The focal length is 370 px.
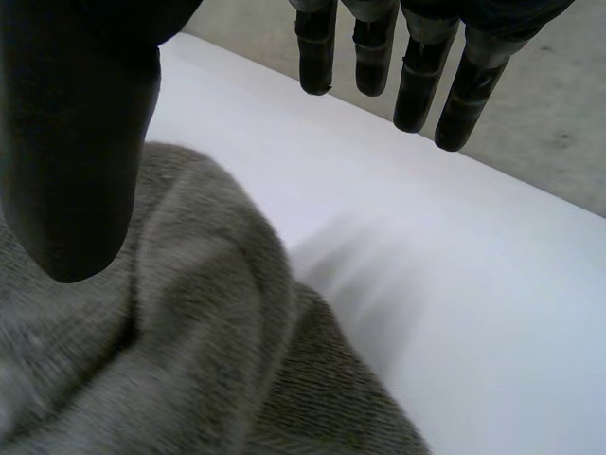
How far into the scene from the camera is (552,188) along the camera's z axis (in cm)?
53.3

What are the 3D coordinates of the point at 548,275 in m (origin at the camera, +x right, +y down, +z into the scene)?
(0.237, 0.048, 0.352)

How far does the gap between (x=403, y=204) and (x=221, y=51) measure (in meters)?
0.558

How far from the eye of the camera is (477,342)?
10.45 inches

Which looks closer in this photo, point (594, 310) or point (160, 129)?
point (594, 310)

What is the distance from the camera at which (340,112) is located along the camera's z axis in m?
0.602

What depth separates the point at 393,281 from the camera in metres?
0.303

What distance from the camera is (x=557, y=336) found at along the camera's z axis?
28.2 centimetres

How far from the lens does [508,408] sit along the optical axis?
0.221 metres

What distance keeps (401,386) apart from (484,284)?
14.3 cm

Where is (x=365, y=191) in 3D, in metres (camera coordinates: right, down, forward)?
(0.071, -0.035, 0.409)

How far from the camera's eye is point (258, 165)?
41.0 cm

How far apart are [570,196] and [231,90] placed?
0.523 metres

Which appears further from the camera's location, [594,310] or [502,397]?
[594,310]

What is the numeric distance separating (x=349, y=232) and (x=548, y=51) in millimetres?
387

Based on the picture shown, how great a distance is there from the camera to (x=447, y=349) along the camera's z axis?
0.256 m

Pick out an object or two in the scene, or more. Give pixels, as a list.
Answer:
- towel (188, 359)

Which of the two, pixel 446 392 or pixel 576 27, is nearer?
pixel 446 392
